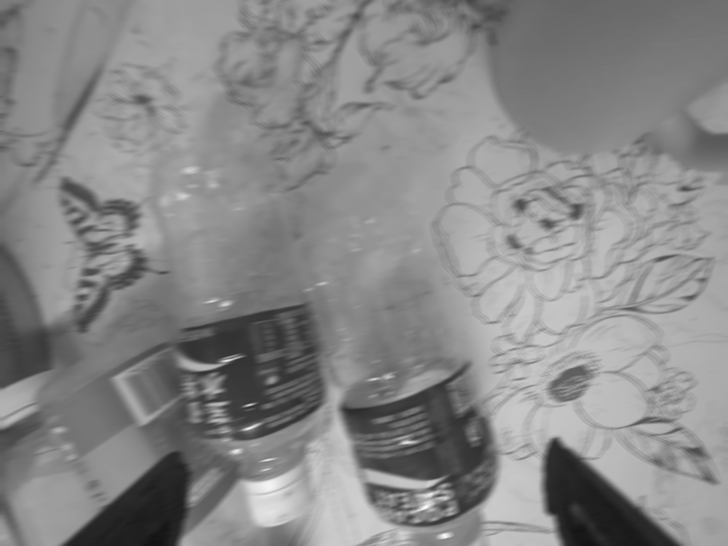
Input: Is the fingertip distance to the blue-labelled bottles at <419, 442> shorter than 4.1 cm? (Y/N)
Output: N.
